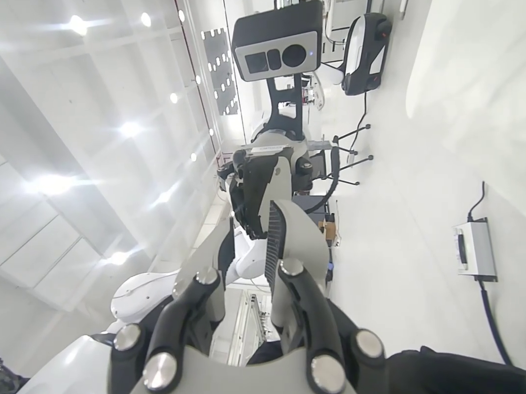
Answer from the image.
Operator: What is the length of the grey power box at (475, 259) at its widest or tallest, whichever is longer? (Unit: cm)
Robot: 24.0 cm
